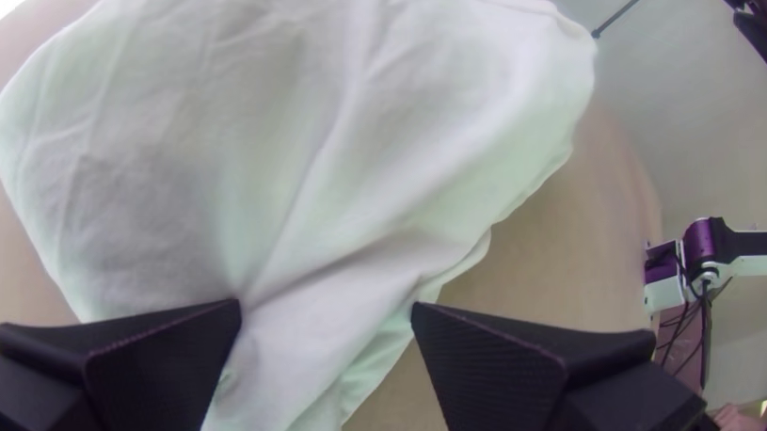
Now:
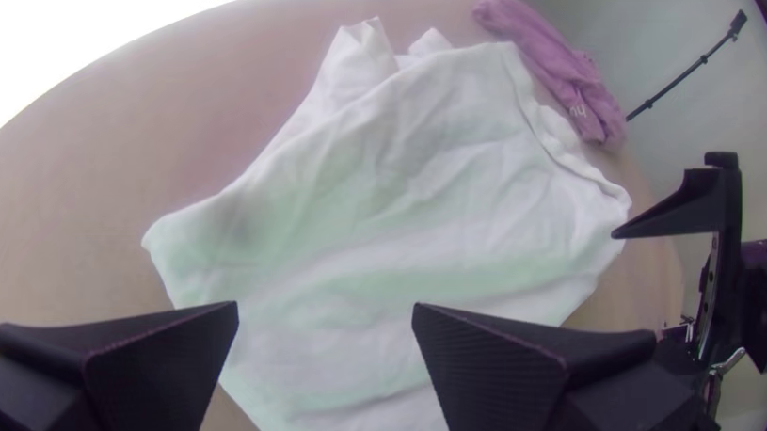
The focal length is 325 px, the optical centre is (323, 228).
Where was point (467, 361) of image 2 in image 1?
on the gripper
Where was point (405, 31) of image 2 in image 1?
out of view
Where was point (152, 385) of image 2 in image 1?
on the gripper
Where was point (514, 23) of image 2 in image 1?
out of view
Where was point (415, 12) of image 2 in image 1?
out of view
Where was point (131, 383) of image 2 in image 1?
on the gripper
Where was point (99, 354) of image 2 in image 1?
on the gripper
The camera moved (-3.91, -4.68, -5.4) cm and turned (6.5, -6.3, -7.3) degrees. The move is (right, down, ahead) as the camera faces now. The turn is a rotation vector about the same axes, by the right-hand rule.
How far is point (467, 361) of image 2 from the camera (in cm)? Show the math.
Match in image 1: it moves with the camera, so can't triangulate
Depth by eye ≈ 6.8 cm
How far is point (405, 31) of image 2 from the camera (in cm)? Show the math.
Match in image 1: out of view, so can't triangulate
Depth by eye ≈ 27.4 cm
